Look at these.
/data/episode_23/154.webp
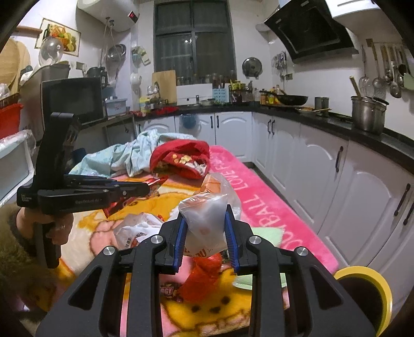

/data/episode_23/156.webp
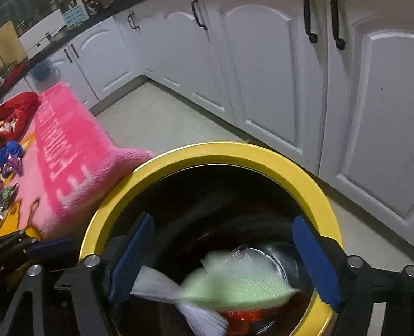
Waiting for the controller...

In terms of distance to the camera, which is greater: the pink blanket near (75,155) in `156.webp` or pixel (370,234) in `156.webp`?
Pixel (370,234) in `156.webp`.

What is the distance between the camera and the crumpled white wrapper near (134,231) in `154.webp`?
Roughly 0.161 metres.

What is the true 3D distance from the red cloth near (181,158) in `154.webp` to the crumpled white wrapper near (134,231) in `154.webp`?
Roughly 0.349 metres.

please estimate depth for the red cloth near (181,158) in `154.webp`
Roughly 0.493 metres.

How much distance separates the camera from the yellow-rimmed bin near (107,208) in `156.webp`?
Roughly 0.252 metres.

